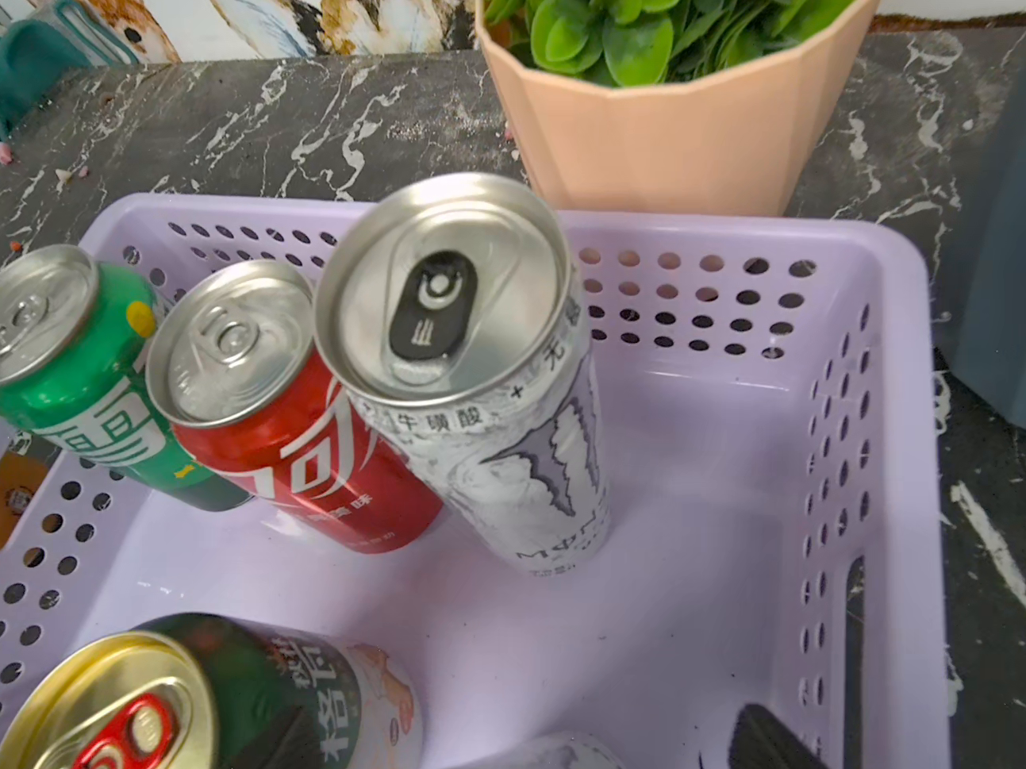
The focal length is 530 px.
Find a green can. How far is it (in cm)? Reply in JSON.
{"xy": [59, 324], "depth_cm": 17.9}
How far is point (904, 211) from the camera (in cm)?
26.5
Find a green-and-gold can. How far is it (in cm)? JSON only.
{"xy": [154, 705], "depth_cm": 11.9}
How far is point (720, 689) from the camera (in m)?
0.20
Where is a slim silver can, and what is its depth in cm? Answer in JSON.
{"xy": [450, 311], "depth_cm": 10.8}
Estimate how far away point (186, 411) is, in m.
0.15
